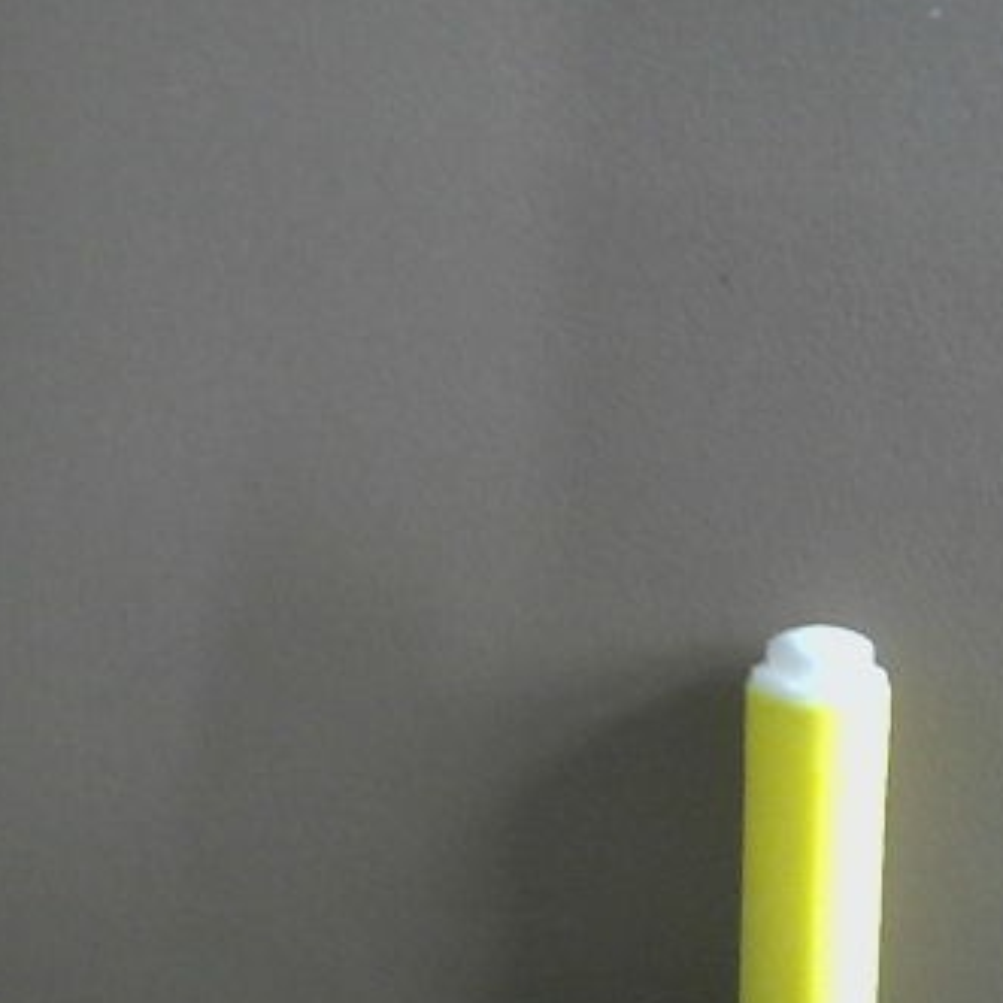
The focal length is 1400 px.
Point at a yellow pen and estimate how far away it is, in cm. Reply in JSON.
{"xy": [819, 689], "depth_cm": 15.1}
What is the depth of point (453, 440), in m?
0.161
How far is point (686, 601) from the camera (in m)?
0.163
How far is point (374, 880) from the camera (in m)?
0.165
